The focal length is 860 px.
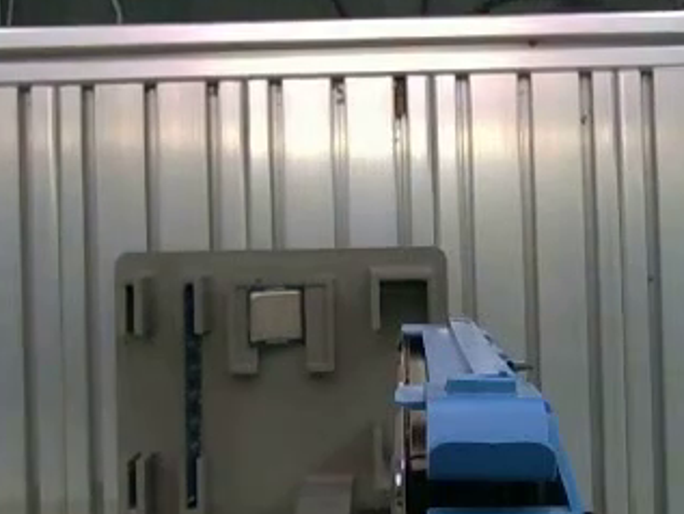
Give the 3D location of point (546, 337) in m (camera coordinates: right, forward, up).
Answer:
(0.132, 0.543, -0.052)

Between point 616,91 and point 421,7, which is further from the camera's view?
point 421,7

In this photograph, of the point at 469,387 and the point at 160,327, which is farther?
the point at 160,327

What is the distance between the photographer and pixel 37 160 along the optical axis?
0.562 m

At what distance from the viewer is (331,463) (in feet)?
1.790

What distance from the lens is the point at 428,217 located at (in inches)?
21.53

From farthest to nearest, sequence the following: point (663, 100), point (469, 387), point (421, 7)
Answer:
point (421, 7), point (663, 100), point (469, 387)

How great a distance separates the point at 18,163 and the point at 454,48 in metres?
0.289

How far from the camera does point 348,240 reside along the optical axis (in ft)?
1.805

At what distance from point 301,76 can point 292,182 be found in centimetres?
6.8

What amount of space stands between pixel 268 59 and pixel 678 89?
0.874 feet

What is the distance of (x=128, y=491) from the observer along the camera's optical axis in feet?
1.740

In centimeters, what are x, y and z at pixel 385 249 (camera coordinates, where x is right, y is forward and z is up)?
(2.8, 54.1, 0.5)

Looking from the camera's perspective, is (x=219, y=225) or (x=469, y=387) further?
(x=219, y=225)

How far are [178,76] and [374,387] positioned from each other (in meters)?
0.234

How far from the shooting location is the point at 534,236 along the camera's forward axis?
0.545 m

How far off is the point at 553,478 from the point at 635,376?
0.455 meters

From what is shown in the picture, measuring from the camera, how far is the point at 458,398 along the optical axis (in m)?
0.126

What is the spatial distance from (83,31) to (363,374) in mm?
283

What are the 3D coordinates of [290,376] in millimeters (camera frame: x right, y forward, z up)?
(-31, 544, -74)

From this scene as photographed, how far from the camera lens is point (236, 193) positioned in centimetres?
55.5

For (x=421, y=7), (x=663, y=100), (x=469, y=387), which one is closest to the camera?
(x=469, y=387)

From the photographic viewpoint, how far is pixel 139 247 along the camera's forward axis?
1.833 feet
